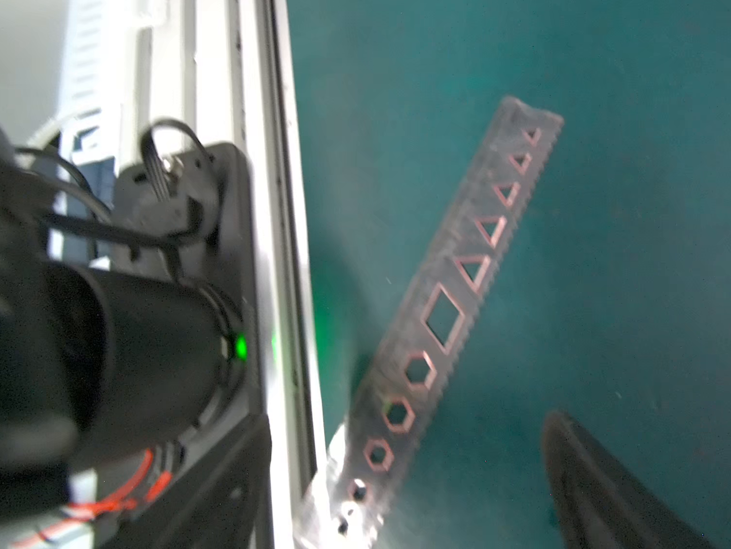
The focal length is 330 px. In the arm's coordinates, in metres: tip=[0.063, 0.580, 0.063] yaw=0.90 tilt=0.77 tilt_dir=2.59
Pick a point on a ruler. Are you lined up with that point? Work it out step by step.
Ruler: at (374, 444)
Spot straight below the gripper: (420, 413)
Error right in the image ≈ -0.021 m
Error up in the image ≈ -0.013 m
Image right, in the arm's axes = (cos(yaw), sin(yaw)) = (cos(0.90), sin(0.90)) = (0.622, 0.783)
Image up, in the arm's axes = (-sin(yaw), cos(yaw)) = (-0.783, 0.622)
Move = error right * image right + error up * image up = -0.021 * (0.622, 0.783) + (-0.013) * (-0.783, 0.622) = (-0.003, -0.025) m
Goal = tip + move = (0.063, 0.580) + (-0.003, -0.025) = (0.060, 0.555) m
Distance to move = sqrt((-0.003)^2 + (-0.025)^2) = 0.025 m
Lined up (within 0.02 m)? 0.025 >= 0.02, so no
